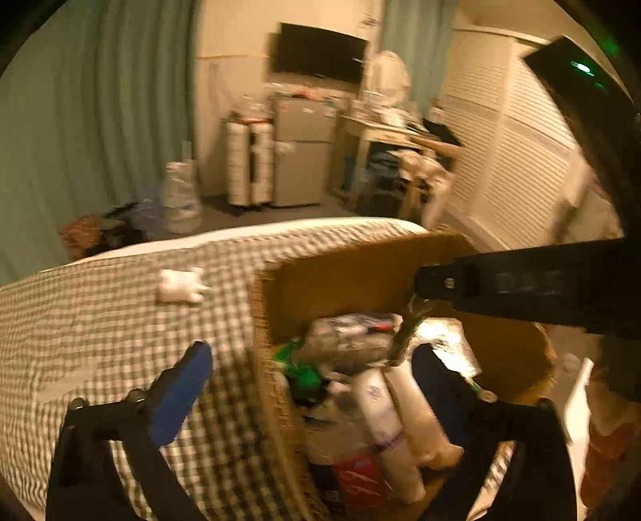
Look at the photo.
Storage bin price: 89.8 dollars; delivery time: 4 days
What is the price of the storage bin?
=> The storage bin costs 89.8 dollars.
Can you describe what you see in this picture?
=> I see a bedroom with a checked bedspread, an open cardboard box full of assorted items in front of me, and a small fridge, a suitcase, a desk and a wall-mounted TV in the background.
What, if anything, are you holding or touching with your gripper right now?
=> I can't tell for sure, but my gripper is at the open box and may be touching something in it.
Which of these is closer to the viewer: the surface at x=374, y=310 or the cardboard box seen at x=360, y=264? Reply in plain English.
=> The nearer one is the cardboard box seen at x=360, y=264.
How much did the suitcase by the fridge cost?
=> I can't tell what the suitcase cost from this picture.
what is the distance from camera to the surface at x=347, y=79 minus the distance to the surface at x=134, y=265
Reply in plain English.
=> 1.100 m more distance.
Could you tell me how far apart the cardboard box seen at x=360, y=264 and the surface at x=347, y=79 really are? Reply in plain English.
=> 1.923 m
